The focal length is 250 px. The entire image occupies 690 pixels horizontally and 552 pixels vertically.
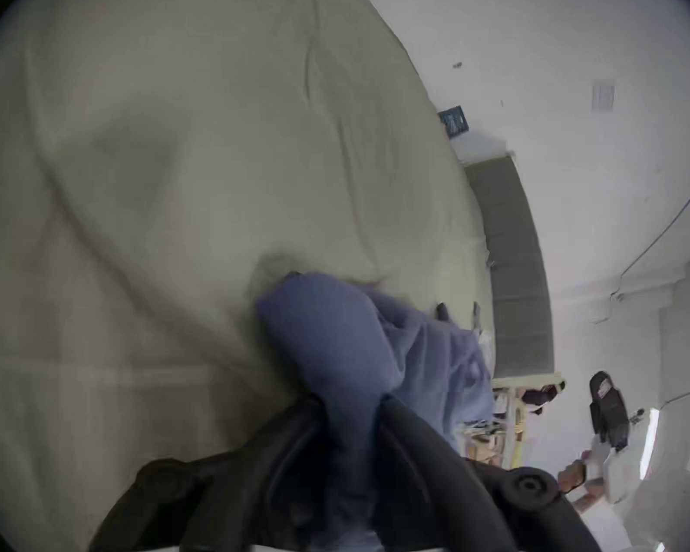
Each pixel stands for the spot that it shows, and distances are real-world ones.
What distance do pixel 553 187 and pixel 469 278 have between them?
151.0 cm

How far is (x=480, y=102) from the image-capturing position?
0.88 m

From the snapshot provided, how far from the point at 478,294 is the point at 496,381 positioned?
42.9cm

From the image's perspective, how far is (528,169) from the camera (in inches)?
47.59

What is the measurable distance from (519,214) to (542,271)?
29.8cm

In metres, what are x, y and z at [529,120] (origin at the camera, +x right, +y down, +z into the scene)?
(0.958, -0.832, 0.879)

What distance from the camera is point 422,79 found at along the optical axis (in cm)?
82.6

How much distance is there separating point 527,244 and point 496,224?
18.3 centimetres

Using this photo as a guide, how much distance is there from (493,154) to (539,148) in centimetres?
31.7

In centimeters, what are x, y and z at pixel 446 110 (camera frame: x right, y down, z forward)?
(48.9, -81.7, 96.7)

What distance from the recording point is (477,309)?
67.8cm

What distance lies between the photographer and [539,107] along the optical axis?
0.78 m

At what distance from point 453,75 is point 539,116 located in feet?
1.77

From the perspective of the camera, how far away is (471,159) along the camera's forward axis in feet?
4.10

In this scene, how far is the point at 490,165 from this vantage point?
3.656 ft

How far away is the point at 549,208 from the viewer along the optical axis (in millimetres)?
1519

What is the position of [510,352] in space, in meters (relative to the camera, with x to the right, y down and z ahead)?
(0.672, 0.310, 0.827)

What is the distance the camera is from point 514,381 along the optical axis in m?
0.79
